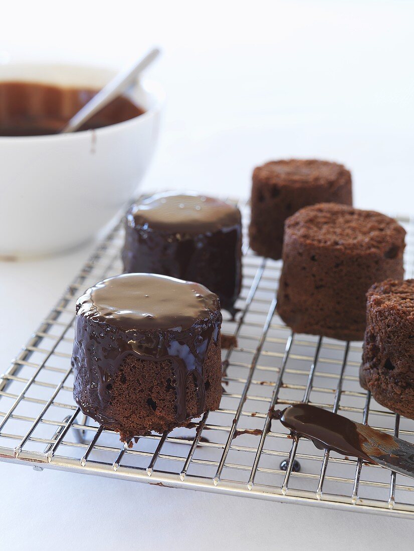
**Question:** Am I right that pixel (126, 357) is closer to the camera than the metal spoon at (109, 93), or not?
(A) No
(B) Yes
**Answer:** (B) Yes

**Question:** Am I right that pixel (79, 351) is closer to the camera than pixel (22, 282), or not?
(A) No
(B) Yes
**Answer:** (B) Yes

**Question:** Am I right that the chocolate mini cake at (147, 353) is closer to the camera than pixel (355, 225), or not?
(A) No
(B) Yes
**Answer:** (B) Yes

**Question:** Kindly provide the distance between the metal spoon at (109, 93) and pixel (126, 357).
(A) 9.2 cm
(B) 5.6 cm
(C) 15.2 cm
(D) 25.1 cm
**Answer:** (D) 25.1 cm

